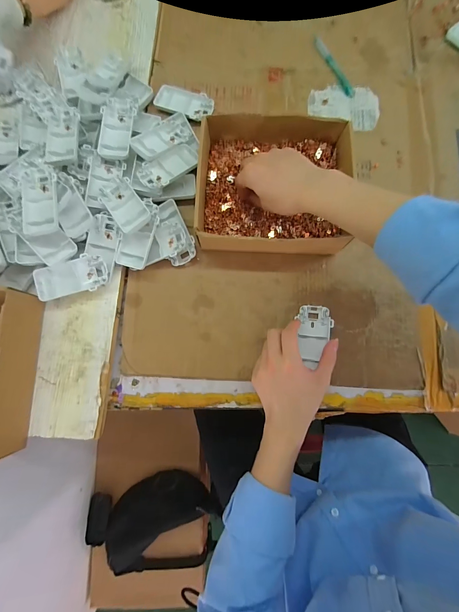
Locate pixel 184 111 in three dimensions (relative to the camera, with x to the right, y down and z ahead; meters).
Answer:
(-0.075, -0.320, 0.460)

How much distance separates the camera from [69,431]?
0.37 metres

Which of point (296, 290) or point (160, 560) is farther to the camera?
point (160, 560)

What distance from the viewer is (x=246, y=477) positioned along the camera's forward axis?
36.4 centimetres

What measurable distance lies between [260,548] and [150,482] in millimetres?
472

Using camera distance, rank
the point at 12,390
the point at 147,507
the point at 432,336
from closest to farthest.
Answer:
the point at 12,390 < the point at 432,336 < the point at 147,507

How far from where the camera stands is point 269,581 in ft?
1.06

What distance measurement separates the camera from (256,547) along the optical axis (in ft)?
1.08

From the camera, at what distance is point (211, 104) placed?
17.88 inches

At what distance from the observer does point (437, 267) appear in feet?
0.79

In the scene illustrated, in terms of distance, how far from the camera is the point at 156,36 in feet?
1.61

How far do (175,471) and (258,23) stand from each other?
97.4 centimetres

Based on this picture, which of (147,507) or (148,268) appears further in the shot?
(147,507)

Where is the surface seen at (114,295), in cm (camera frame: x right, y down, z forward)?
(-16.7, -1.5, 40.7)

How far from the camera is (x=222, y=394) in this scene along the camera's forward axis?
0.40 meters

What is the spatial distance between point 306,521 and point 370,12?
0.84 metres

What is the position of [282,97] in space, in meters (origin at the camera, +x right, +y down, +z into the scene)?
(0.089, -0.347, 0.465)

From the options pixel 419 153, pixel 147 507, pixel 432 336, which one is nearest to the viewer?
pixel 432 336

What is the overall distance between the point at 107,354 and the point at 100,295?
0.09 metres

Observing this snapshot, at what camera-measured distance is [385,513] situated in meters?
0.40

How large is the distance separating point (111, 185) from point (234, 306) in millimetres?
255

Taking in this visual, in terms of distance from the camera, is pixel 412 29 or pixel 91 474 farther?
pixel 91 474

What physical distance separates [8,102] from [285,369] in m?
0.62
